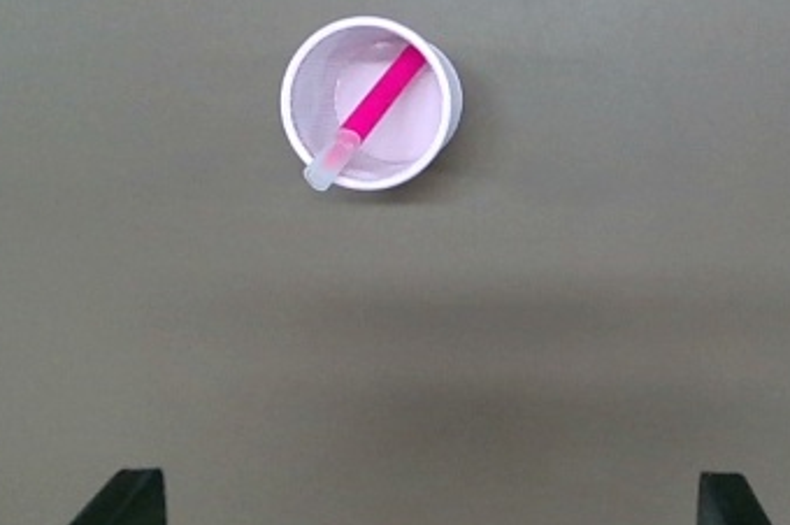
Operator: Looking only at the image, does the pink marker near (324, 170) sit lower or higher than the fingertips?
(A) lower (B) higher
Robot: B
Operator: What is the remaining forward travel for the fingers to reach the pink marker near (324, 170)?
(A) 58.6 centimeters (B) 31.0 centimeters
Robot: B
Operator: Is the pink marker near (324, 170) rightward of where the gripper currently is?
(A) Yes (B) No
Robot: B
